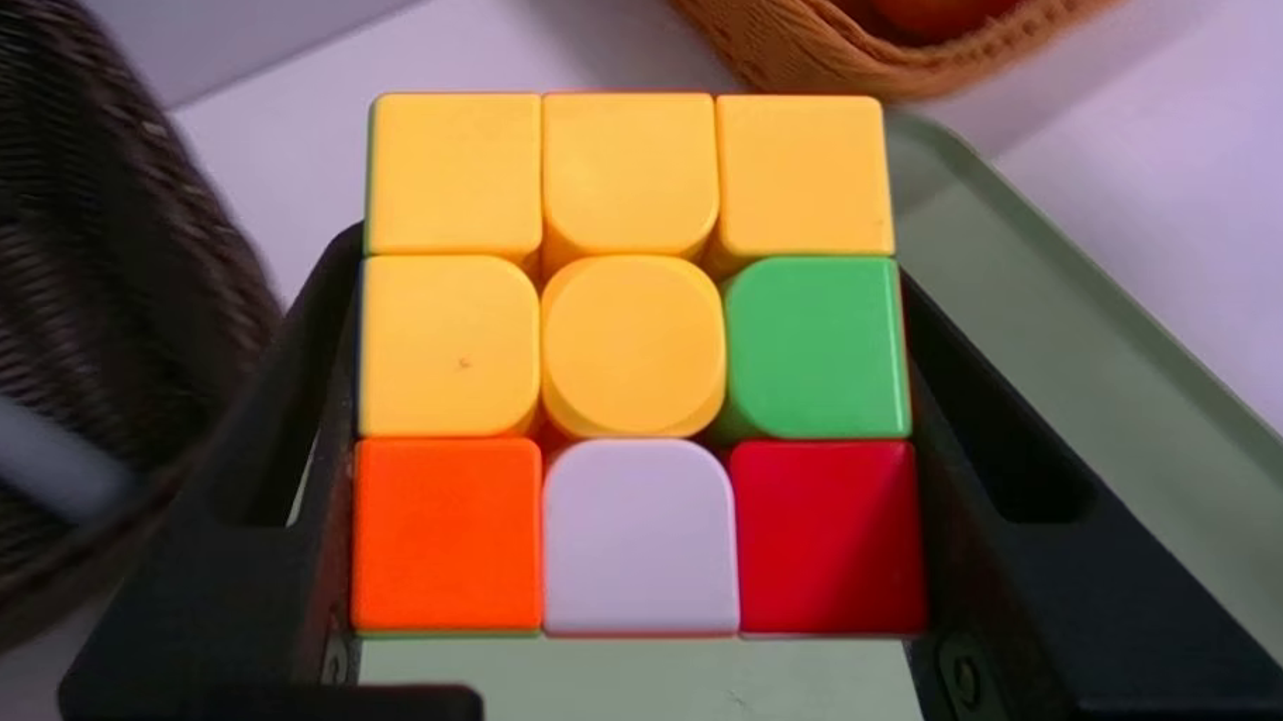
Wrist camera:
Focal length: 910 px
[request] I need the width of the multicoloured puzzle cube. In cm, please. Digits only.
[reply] 5.7
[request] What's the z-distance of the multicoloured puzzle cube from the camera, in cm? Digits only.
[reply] 9.1
